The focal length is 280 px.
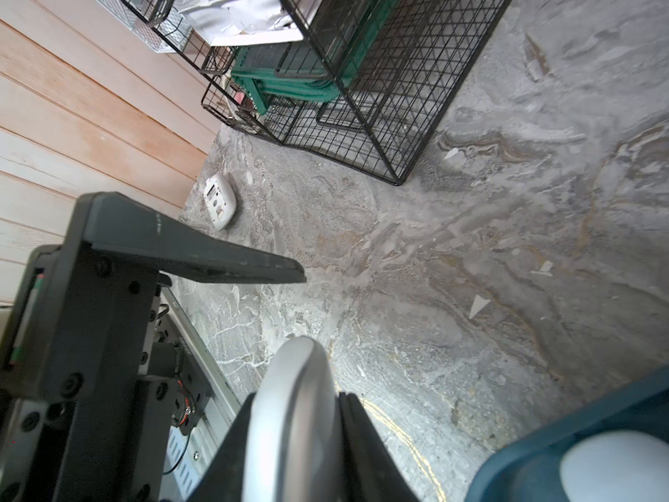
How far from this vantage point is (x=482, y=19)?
29.2 centimetres

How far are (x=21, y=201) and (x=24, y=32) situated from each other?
25.0 cm

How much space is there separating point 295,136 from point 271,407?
0.39 m

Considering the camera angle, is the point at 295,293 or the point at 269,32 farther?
the point at 295,293

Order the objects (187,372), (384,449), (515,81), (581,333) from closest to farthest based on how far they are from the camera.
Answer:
(384,449), (581,333), (515,81), (187,372)

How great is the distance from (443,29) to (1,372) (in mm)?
416

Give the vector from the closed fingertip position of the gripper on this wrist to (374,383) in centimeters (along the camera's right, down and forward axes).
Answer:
(4.4, 6.0, 16.1)

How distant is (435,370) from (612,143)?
0.633 ft

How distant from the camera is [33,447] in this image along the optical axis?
0.281 ft

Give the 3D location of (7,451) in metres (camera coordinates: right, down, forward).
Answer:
(-0.106, 0.061, 0.080)

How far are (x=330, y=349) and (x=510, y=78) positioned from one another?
0.932 ft

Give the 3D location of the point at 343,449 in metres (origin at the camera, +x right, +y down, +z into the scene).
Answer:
(0.002, 0.048, 0.073)

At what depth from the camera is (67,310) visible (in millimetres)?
85

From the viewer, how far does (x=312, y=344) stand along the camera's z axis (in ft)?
0.28

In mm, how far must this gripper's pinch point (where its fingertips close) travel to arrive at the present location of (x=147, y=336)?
89

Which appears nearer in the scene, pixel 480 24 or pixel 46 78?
pixel 480 24

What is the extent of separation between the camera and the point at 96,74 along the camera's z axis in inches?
17.55

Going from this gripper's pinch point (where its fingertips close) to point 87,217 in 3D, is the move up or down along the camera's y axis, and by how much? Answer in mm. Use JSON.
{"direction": "up", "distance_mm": 61}

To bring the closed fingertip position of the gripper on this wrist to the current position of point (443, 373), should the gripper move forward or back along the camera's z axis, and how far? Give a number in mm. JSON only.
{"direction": "forward", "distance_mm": 135}

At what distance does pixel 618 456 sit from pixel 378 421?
142 mm

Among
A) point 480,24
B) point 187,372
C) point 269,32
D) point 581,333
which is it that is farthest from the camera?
point 187,372

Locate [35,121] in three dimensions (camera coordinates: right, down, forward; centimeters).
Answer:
(-49.9, -20.1, 41.0)

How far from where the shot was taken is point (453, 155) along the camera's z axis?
0.27 m

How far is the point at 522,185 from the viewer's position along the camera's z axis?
236mm

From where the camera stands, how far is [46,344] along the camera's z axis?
8.1 centimetres

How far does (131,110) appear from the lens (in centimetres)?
49.5

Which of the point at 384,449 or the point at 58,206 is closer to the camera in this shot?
the point at 384,449
